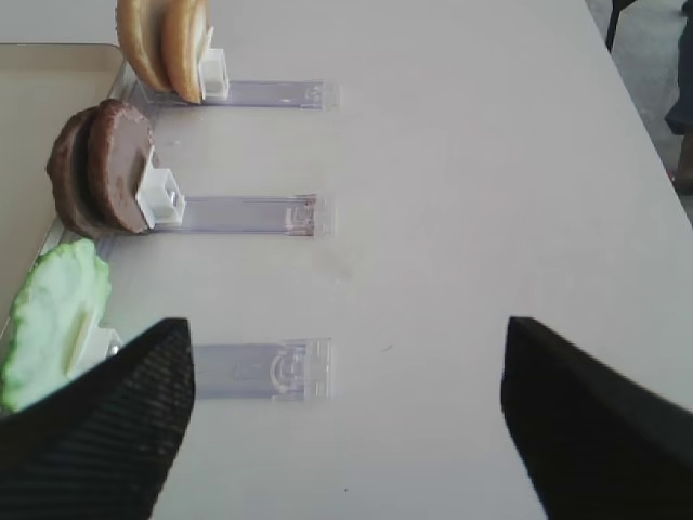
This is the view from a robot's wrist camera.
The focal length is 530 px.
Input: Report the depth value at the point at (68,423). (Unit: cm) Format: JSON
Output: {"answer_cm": 7.5}
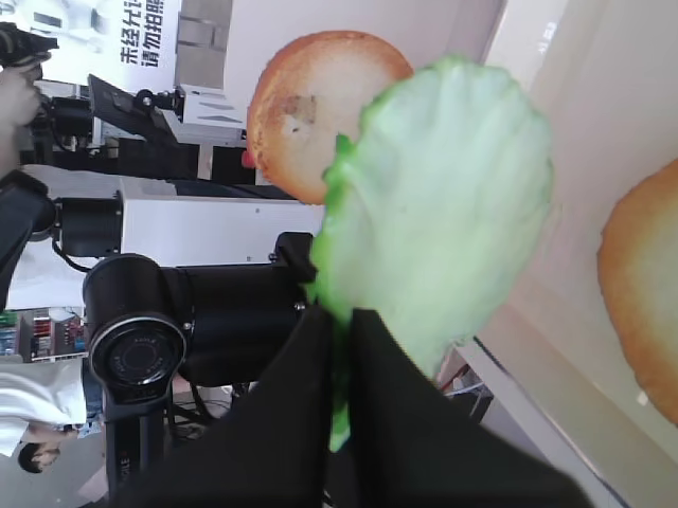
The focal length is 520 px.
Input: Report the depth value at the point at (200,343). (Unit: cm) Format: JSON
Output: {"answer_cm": 38.9}
